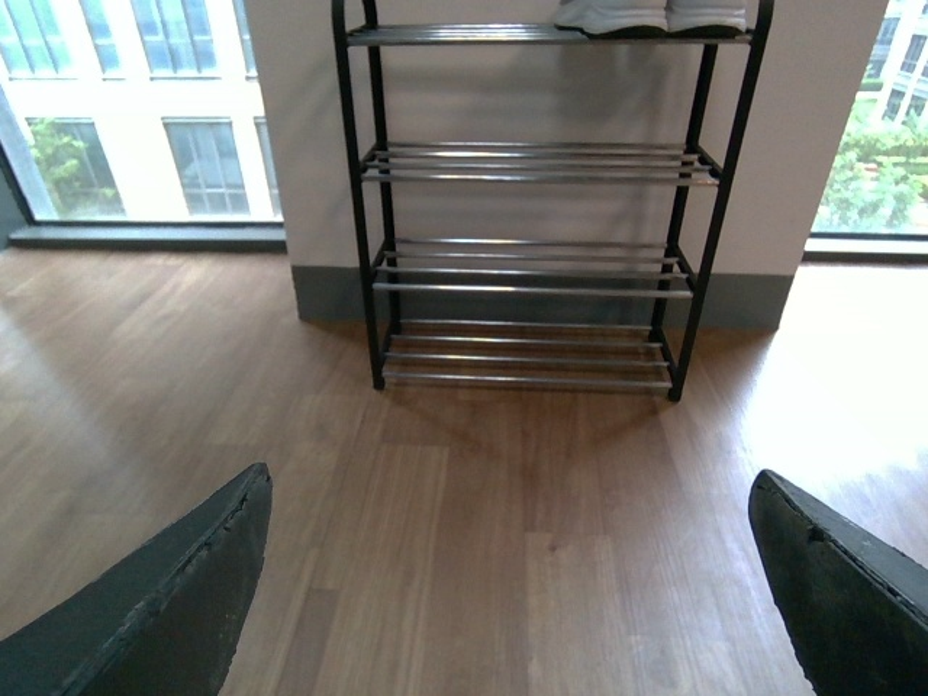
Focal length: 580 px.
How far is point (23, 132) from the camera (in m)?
1.508
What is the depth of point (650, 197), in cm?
104.3
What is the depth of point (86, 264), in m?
1.488
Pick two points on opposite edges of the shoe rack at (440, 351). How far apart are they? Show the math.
True size ≈ 53.8 cm
Edges: (353, 200), (728, 200)
Size in the image = 728 - 353 = 375 px
